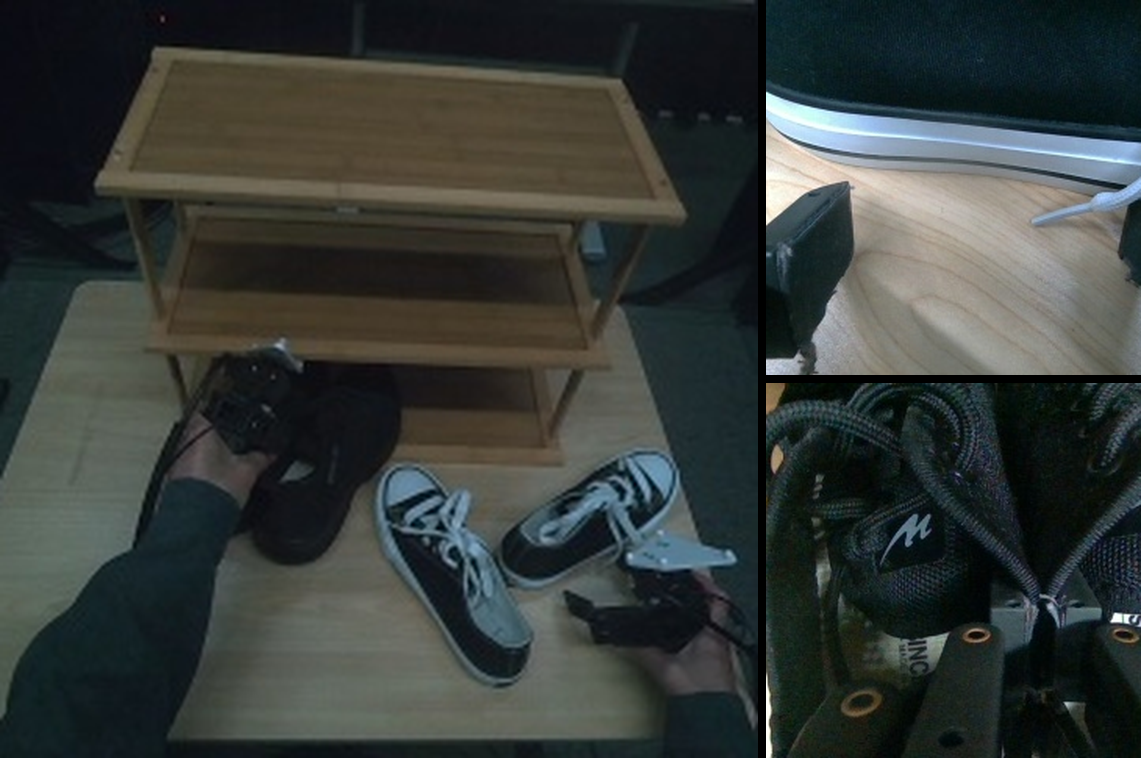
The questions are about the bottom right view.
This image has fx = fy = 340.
### The spot at pixel <921, 541> — depth? Measure in cm.
Approx. 9.3 centimetres.

### Depth estimate for the spot at pixel <901, 572>, please. Measure in cm.
Approx. 9.4 centimetres.

### Is it the case that the spot at pixel <924, 530> lies farther from the camera than the spot at pixel <1130, 496>? (yes/no)
Yes.

